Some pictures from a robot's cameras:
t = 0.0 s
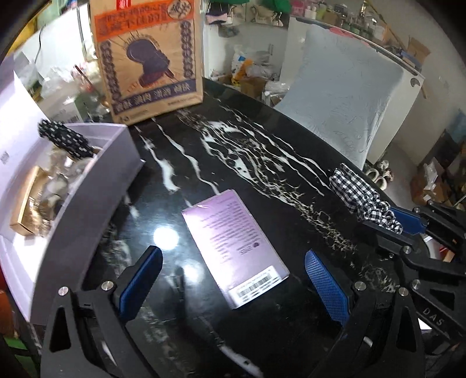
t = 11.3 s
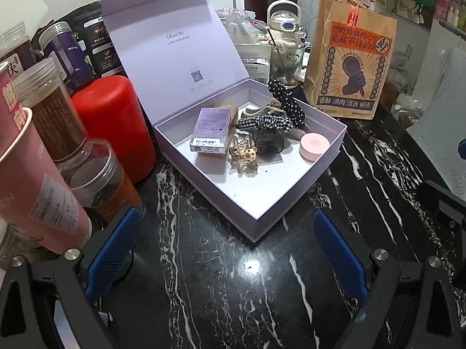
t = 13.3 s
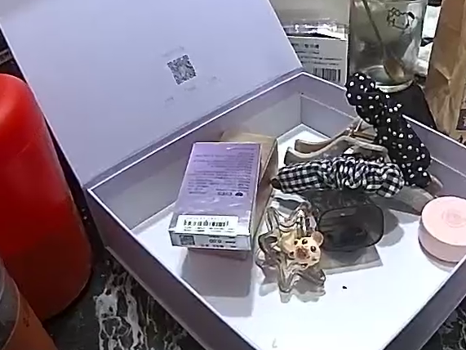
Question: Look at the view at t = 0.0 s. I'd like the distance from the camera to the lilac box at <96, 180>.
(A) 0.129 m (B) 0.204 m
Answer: A

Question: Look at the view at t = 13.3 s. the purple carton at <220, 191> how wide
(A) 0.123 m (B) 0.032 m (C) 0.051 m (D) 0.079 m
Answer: C

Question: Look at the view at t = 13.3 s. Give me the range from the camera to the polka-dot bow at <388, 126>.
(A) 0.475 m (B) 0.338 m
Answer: B

